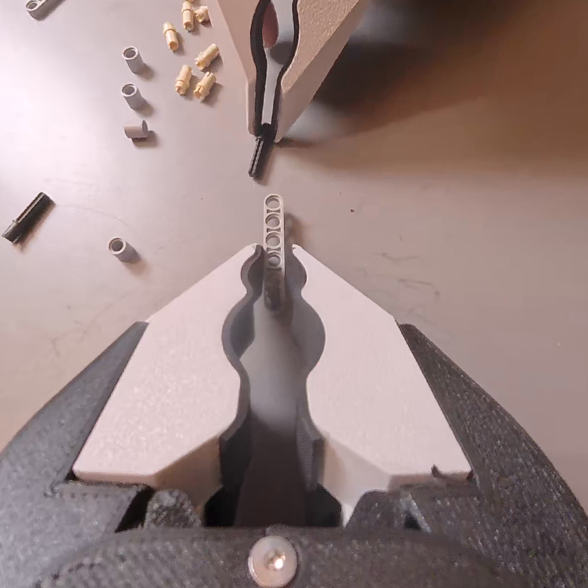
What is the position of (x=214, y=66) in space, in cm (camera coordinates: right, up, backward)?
(-3.7, 10.5, -18.1)

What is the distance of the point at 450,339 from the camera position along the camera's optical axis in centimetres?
14.7

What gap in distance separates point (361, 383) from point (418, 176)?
11.2 centimetres

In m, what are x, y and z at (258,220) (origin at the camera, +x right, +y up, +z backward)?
(-0.015, 0.030, -0.160)

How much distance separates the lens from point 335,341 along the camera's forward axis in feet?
0.300

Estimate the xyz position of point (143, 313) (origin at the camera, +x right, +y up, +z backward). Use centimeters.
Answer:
(-5.8, -0.7, -15.1)

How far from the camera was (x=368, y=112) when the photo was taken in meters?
0.173

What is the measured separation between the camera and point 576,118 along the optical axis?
16.9 cm

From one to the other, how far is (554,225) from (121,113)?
0.185 metres

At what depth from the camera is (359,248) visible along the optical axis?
0.157 m

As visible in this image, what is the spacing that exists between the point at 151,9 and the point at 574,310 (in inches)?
8.96

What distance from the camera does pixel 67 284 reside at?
0.508 ft

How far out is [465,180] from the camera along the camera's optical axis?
16.3 cm

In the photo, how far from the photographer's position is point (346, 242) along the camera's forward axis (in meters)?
0.157

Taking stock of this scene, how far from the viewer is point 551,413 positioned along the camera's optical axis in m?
0.140
